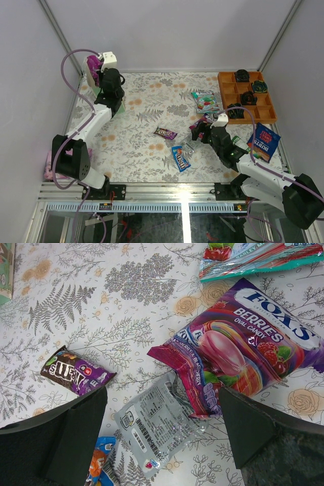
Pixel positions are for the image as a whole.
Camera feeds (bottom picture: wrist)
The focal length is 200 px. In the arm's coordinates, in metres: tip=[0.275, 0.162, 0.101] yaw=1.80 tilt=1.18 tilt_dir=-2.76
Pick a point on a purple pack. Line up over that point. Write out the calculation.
Purple pack: pixel (243, 349)
Where the gripper would land: (188, 401)
Error right in the image ≈ 0.061 m
Error up in the image ≈ 0.041 m
Image right, in the arm's axes = (cos(yaw), sin(yaw)) = (cos(1.80), sin(1.80)) = (-0.227, 0.974)
Image up, in the arm's axes = (-sin(yaw), cos(yaw)) = (-0.974, -0.227)
Move = error right × image right + error up × image up = 0.061 × (-0.227, 0.974) + 0.041 × (-0.974, -0.227) = (-0.054, 0.050) m
Target = tip + move = (0.275, 0.162) + (-0.054, 0.050) = (0.221, 0.212) m
Length of the move = √((-0.054)² + 0.050²) = 0.074 m
Lined up before the move (within 0.02 m)? 0.074 ≥ 0.02, so no
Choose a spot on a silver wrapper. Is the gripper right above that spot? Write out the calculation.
Silver wrapper: pixel (152, 426)
Where the gripper would land: (188, 401)
Error right in the image ≈ -0.045 m
Error up in the image ≈ -0.025 m
Image right, in the arm's axes = (cos(yaw), sin(yaw)) = (cos(1.80), sin(1.80)) = (-0.227, 0.974)
Image up, in the arm's axes = (-sin(yaw), cos(yaw)) = (-0.974, -0.227)
Move = error right × image right + error up × image up = -0.045 × (-0.227, 0.974) + (-0.025) × (-0.974, -0.227) = (0.035, -0.038) m
Target = tip + move = (0.275, 0.162) + (0.035, -0.038) = (0.310, 0.124) m
Length of the move = √(0.035² + (-0.038)²) = 0.052 m
Lined up (within 0.02 m)? 0.052 ≥ 0.02, so no
